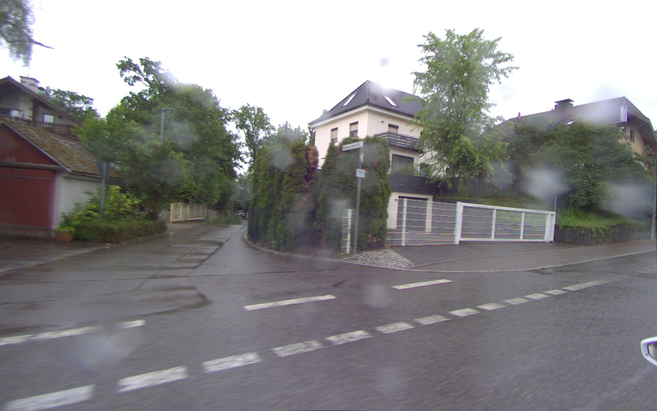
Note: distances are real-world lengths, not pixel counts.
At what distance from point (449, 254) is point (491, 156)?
11620 millimetres

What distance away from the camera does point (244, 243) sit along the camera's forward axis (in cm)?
1241

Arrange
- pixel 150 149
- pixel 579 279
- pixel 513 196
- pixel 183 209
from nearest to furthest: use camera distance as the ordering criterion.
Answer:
pixel 579 279 → pixel 150 149 → pixel 513 196 → pixel 183 209

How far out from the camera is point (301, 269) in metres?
10.2

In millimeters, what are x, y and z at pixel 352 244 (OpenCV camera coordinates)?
(602, 992, 9593)

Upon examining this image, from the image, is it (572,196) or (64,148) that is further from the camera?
(572,196)

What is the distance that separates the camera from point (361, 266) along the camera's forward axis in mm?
8574

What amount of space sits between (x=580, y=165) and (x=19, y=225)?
913 inches

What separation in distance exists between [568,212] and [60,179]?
21047mm

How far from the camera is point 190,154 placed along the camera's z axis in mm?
27179

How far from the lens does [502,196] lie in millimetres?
19953

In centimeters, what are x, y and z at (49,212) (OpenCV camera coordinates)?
(-954, 16, 1140)

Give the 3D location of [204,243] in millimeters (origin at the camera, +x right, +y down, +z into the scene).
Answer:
(-4516, 1208, 12026)

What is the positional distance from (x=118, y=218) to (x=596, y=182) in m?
20.6

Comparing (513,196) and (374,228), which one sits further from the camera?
(513,196)

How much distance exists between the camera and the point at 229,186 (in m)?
35.8

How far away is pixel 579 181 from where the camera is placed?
15.8 m

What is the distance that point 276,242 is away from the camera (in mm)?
10606

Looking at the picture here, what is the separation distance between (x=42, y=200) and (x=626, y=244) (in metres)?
22.6

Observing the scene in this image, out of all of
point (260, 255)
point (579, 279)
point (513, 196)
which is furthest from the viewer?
point (513, 196)

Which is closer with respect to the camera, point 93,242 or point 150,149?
point 93,242

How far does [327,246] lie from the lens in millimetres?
9819

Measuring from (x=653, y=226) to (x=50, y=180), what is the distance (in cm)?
2790
